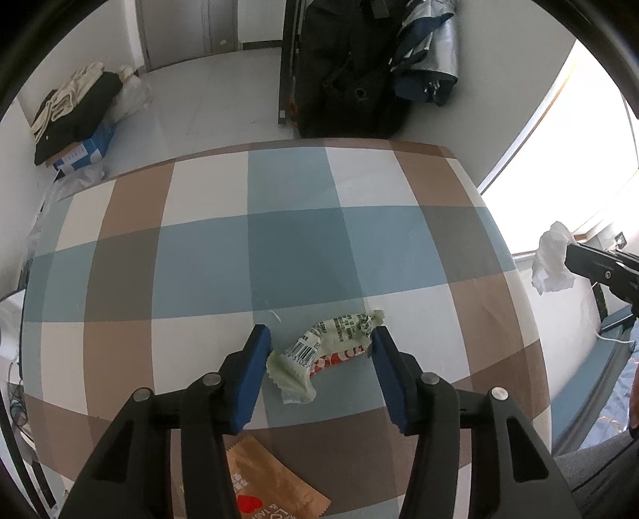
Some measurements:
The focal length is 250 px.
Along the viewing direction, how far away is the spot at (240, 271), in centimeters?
13.7 cm
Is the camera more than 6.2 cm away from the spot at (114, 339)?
yes
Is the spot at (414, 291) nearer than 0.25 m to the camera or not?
yes
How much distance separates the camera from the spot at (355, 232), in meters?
0.157 m
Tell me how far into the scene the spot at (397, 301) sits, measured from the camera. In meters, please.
0.142 m
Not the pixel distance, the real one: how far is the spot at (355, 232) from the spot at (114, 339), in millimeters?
171 mm
